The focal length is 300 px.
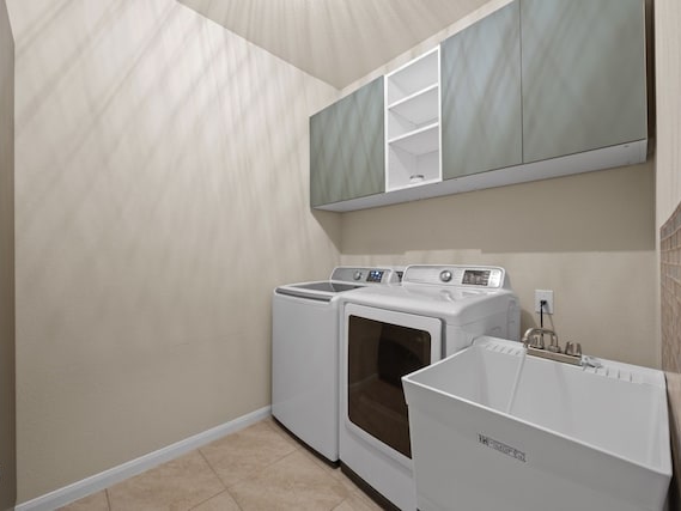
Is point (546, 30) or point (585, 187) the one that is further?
point (585, 187)

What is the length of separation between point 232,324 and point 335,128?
1536mm

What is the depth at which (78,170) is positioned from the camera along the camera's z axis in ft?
4.58

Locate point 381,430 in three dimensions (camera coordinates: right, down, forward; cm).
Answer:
(18, 79, 135)

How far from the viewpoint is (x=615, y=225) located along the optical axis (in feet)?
4.46

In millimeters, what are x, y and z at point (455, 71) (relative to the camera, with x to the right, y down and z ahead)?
(567, -913, 1490)

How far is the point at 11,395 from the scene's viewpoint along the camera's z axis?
3.82ft

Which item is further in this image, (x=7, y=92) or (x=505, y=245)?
(x=505, y=245)

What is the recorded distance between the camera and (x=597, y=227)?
140cm

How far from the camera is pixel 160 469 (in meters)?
1.59

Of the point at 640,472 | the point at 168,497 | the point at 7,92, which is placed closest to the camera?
the point at 640,472

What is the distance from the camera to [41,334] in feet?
4.29

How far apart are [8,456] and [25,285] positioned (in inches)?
26.2

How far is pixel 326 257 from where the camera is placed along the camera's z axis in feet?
8.19

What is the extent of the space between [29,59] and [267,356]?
1978mm

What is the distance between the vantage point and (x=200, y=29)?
70.2 inches

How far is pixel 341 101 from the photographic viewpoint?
2.09 m

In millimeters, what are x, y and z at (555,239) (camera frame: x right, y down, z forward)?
(1074, -78, 1518)

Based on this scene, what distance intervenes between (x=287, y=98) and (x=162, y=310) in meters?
1.70

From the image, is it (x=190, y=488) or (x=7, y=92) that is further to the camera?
(x=190, y=488)

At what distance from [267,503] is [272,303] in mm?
1102

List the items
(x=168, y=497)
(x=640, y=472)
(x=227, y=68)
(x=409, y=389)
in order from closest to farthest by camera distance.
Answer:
(x=640, y=472) → (x=409, y=389) → (x=168, y=497) → (x=227, y=68)

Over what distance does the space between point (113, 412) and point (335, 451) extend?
46.2 inches
